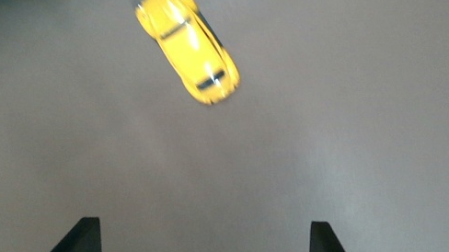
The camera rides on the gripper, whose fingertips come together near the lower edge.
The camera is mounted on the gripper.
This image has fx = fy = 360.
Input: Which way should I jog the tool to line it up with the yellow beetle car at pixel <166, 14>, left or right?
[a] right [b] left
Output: b
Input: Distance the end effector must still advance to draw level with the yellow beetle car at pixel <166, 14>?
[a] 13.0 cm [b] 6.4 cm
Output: a
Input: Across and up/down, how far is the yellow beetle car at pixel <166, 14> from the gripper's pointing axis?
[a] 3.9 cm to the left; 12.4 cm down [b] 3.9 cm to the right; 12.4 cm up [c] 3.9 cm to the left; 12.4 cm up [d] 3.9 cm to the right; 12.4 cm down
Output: c
